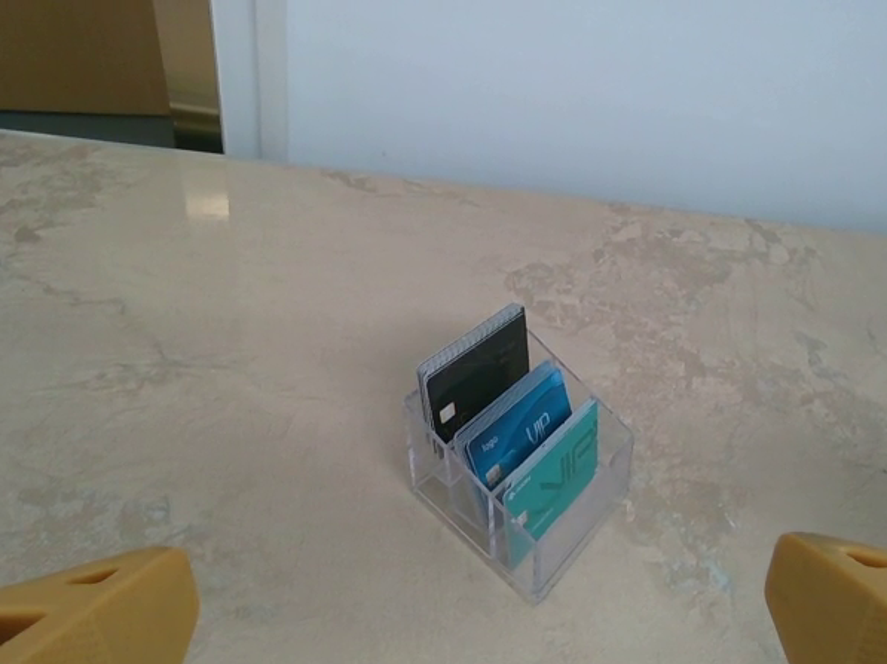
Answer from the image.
In an image editor, if I drag the teal credit card at pixel [553, 476] horizontally until it overlaps the gripper, which direction, right or left, do I drag?
Answer:
left
If this image were rotated 180 degrees, which side of the gripper would the teal credit card at pixel [553, 476] be on, left or right?
Answer:
left
